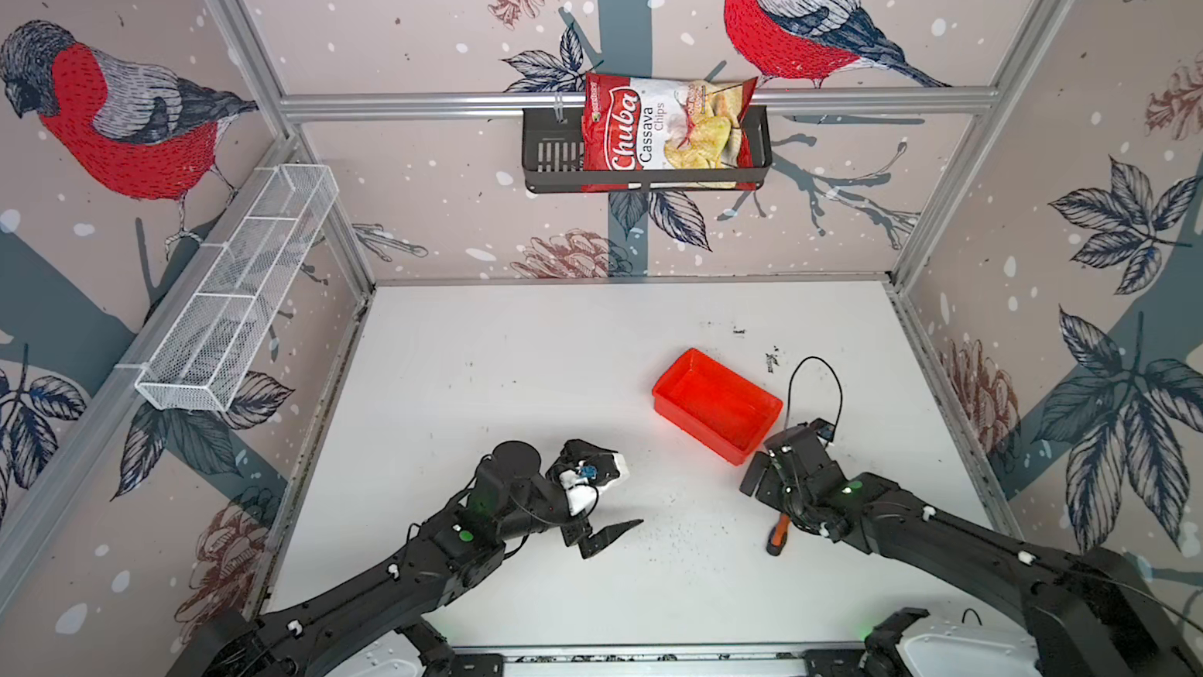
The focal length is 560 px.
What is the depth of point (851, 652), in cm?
76.6
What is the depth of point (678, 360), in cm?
102.5
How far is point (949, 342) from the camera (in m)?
1.111
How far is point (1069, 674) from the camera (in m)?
0.425
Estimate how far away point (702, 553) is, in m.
0.862
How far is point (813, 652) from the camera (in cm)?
76.8
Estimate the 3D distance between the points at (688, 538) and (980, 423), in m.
0.594
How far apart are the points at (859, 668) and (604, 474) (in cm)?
45.9
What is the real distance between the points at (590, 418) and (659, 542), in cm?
24.9
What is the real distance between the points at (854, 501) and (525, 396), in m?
0.611
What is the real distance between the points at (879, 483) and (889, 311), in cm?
64.6
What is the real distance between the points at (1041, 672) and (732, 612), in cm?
42.5
